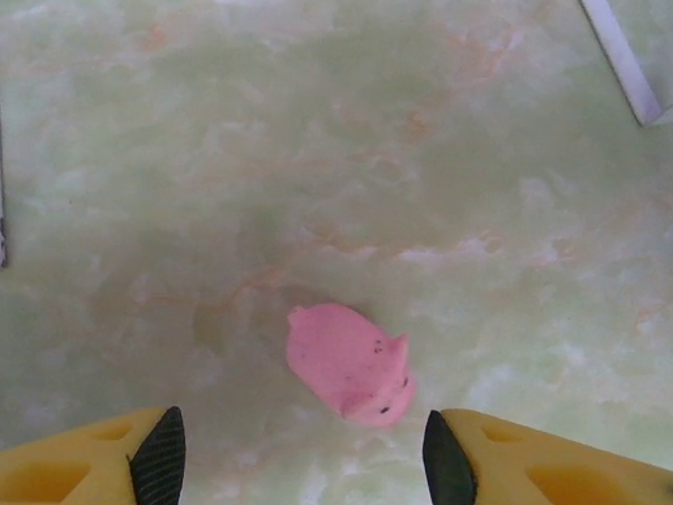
What's the forward offset of the lone pink pig at x=350, y=364 from the fingertips along the tool axis?

0.054 meters

aim check on the lone pink pig at x=350, y=364, tolerance 0.019 meters
Yes or no?

no

